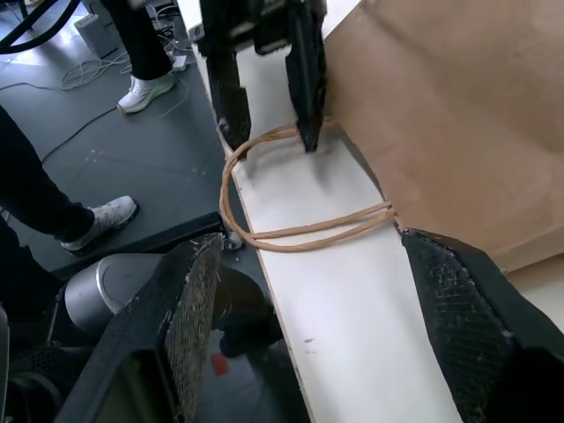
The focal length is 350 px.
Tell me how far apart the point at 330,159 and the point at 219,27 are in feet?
0.35

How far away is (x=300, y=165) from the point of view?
0.778ft

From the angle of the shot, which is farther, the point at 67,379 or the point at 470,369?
the point at 67,379

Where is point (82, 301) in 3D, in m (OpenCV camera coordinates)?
(-0.184, 0.085, 0.322)

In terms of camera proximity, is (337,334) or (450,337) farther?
(337,334)

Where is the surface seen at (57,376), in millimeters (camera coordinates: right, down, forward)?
(-179, 134, 277)

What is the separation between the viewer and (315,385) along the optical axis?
6.53 inches

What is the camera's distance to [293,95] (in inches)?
7.92

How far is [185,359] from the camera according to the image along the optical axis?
0.228ft

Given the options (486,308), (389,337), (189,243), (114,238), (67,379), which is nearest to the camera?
(486,308)

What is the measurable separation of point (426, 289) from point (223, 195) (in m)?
0.16

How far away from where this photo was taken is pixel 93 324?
0.32 metres

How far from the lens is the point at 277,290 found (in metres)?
0.20

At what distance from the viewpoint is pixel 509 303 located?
63 mm

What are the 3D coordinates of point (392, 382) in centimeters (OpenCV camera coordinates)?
(5.3, 8.0, 16.1)

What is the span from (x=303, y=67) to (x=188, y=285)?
0.15m

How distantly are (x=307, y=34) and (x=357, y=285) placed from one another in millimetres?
139

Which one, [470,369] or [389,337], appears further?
[389,337]

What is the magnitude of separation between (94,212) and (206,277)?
1.21m

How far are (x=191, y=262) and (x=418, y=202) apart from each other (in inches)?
6.21

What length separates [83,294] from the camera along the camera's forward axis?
1.059ft

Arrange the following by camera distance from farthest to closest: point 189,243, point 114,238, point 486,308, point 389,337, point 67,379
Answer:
point 114,238, point 67,379, point 389,337, point 189,243, point 486,308

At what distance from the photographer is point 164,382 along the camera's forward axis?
6.1 centimetres
